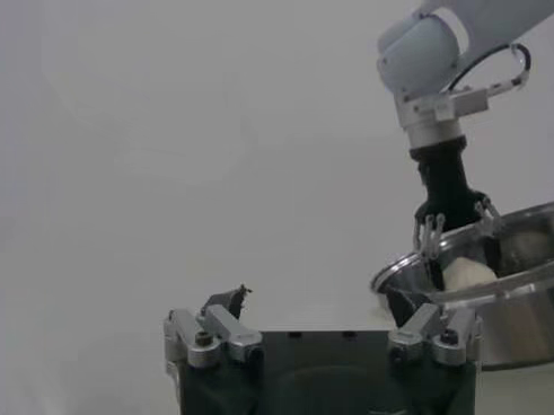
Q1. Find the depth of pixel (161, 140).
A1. 67.0 centimeters from the camera.

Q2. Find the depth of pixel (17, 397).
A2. 64.8 centimeters from the camera.

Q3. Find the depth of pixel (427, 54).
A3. 37.2 centimeters from the camera.

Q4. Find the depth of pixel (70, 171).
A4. 64.9 centimeters from the camera.

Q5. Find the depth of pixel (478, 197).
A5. 42.3 centimeters from the camera.

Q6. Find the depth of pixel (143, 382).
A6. 67.3 centimeters from the camera.

